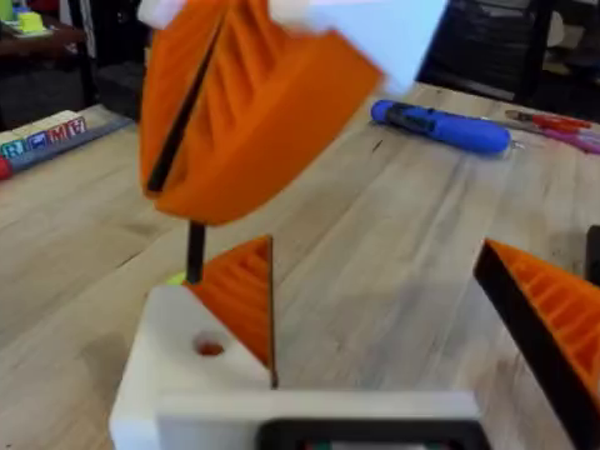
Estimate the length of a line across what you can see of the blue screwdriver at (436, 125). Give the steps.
Real span ≈ 20.6 cm
Edge pixels: (371, 109), (510, 143)
Span in the image = sqrt((510 - 371)^2 + (143 - 109)^2) = 143 px
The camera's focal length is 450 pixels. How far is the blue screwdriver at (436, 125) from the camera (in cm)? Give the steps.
Distance from the camera = focal length * real span / span in the image = 450 * 20.6 / 143 = 64.8 cm
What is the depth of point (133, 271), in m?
0.417
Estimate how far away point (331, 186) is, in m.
0.566
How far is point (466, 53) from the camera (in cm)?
175.0
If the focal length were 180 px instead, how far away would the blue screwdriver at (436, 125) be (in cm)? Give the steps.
Distance from the camera = focal length * real span / span in the image = 180 * 20.6 / 143 = 25.9 cm
